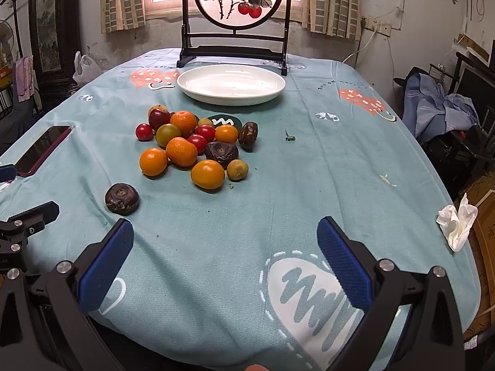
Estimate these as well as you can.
- Please work out how wide the large orange-yellow round fruit at <206, 174> is.
- Something like 1.7 inches.
- Is the white plate nearer the camera than the glossy orange fruit at <153, 161>, or is it the reverse?
- I'd say the glossy orange fruit.
- Please tell me the depth of the large orange-yellow round fruit at <206, 174> as seen from the camera.
- It's 10.3 inches away.
